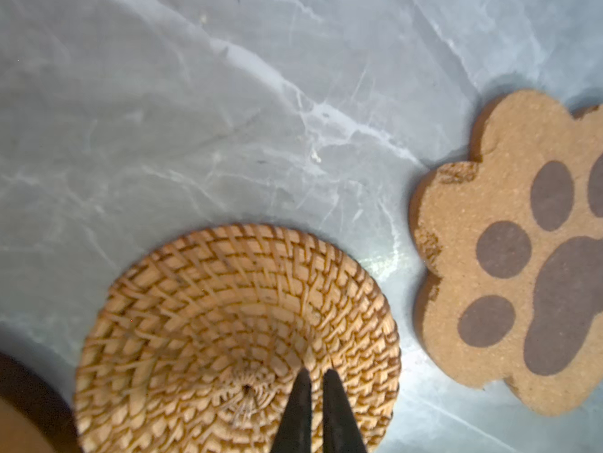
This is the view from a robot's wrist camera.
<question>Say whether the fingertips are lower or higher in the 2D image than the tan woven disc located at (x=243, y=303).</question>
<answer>lower</answer>
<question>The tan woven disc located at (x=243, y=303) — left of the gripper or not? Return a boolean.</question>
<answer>true</answer>
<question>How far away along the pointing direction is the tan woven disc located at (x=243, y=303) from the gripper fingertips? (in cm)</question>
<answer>1.4 centimetres</answer>
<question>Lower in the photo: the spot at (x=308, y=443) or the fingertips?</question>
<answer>the spot at (x=308, y=443)</answer>
